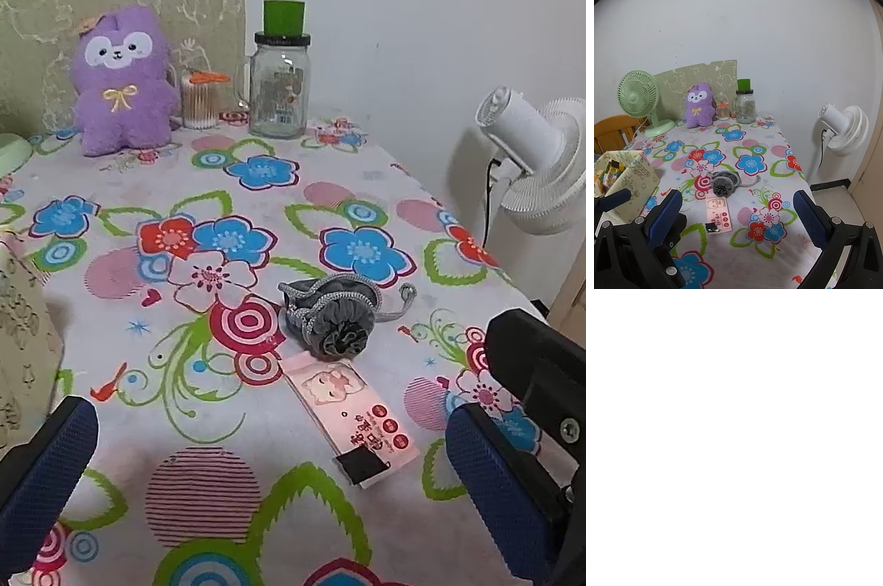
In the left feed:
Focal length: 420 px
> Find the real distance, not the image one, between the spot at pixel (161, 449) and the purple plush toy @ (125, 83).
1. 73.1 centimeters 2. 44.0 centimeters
2.
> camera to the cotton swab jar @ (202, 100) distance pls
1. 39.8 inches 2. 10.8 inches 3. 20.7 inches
3.
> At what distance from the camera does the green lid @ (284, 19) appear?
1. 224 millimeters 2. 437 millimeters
2.
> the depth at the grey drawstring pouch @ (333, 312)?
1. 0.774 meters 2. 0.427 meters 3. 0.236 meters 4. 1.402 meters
3.
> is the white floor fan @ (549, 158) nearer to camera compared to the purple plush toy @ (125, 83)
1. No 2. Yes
1.
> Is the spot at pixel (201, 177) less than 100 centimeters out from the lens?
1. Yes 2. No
1.
